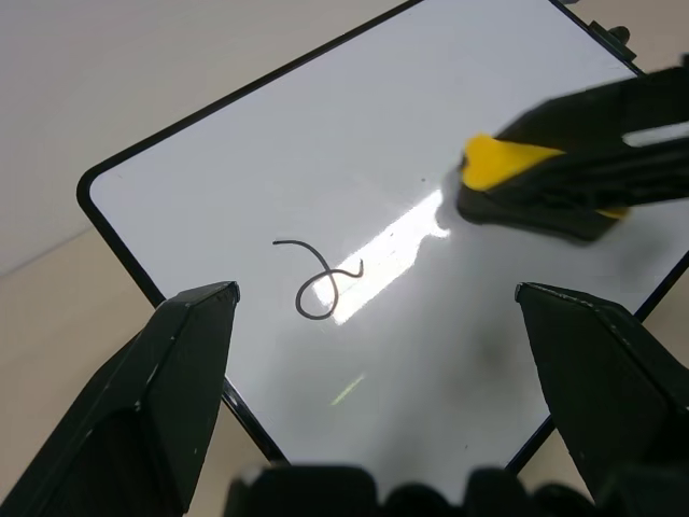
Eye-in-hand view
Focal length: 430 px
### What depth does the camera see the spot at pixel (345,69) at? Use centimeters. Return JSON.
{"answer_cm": 21.6}

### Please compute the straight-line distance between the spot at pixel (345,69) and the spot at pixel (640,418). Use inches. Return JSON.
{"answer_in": 7.9}

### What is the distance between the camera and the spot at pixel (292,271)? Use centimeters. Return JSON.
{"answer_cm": 17.8}

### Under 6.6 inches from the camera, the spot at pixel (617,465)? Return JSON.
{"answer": true}

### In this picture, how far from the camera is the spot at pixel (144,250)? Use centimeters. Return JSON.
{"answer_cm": 17.2}

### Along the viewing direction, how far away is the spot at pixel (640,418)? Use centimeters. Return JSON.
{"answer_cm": 6.4}

